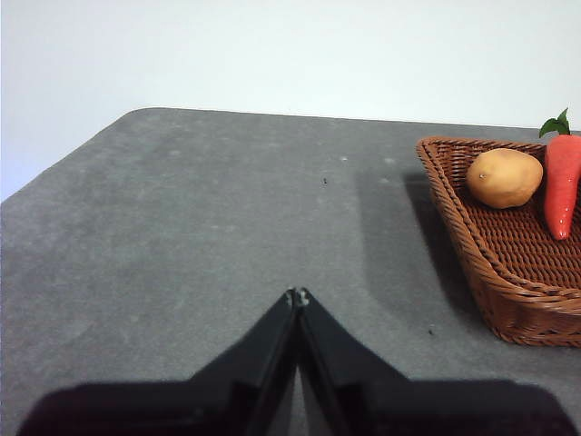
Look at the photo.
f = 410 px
The physical width of the potato comes out to 3 inches.
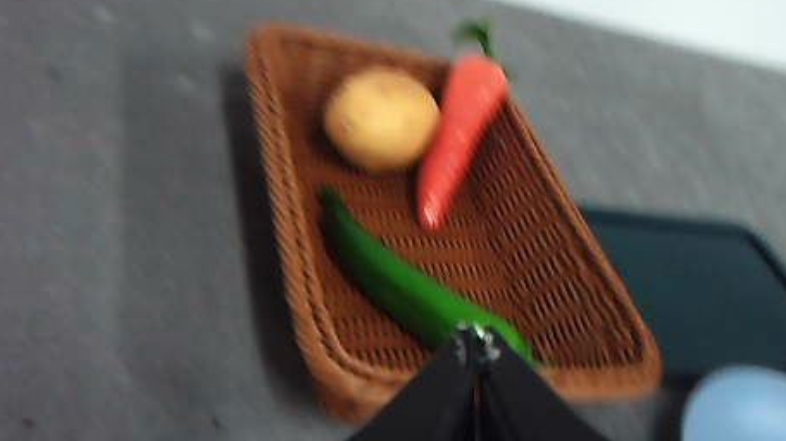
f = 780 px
The physical width of the yellowish potato comes out to 3 inches.
